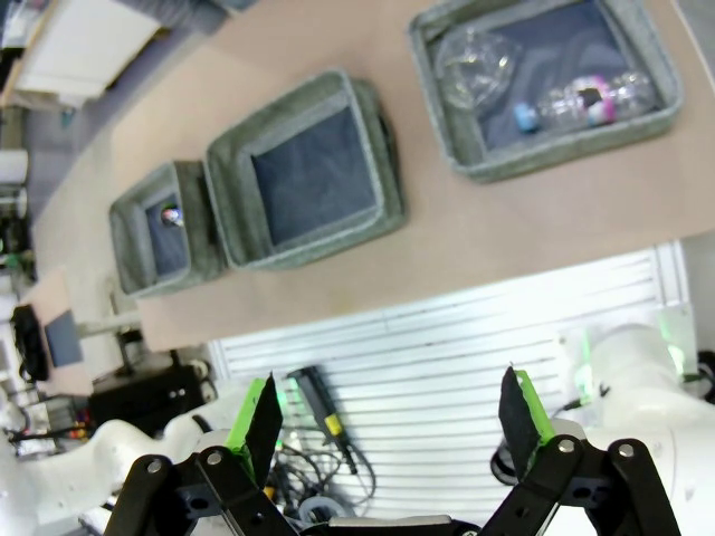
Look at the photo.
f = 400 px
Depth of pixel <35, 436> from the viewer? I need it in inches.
Looks like 53.7 inches.
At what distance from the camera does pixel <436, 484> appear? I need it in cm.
It's about 73.9 centimetres away.
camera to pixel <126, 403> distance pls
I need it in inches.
About 65.6 inches.
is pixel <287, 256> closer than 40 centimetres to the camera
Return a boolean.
false
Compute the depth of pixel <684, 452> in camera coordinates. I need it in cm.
It's about 21.8 centimetres away.
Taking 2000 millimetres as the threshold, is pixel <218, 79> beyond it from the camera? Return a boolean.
false
